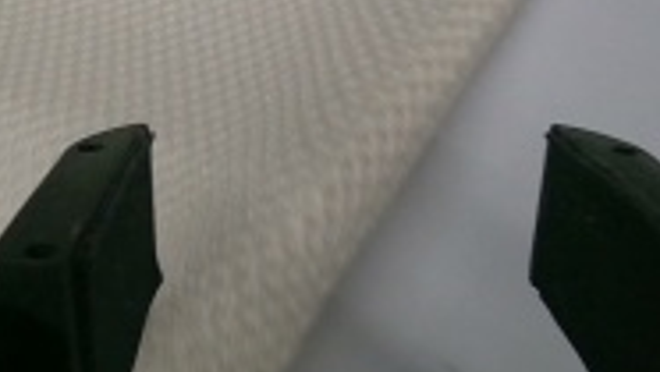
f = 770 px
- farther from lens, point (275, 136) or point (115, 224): point (275, 136)
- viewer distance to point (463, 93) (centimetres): 16.3
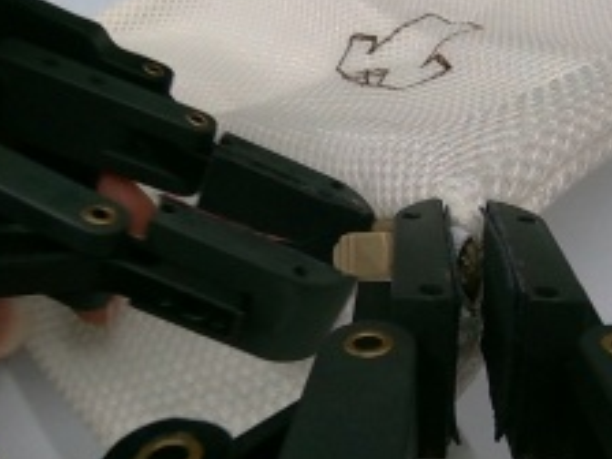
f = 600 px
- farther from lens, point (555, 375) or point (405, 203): point (405, 203)
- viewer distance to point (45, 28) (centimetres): 15.6
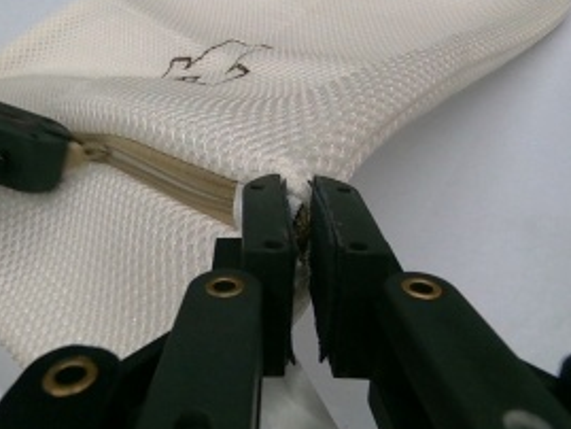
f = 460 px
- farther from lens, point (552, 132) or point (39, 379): point (552, 132)
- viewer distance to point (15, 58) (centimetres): 29.4
